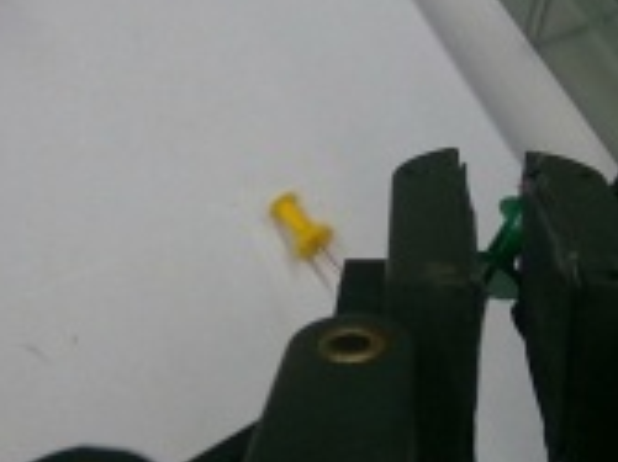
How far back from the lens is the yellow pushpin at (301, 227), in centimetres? 17.4
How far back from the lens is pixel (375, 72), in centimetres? 19.5
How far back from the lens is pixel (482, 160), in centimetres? 18.3
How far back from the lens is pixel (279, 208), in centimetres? 17.6
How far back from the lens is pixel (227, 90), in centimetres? 19.5
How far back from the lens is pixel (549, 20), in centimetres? 17.8
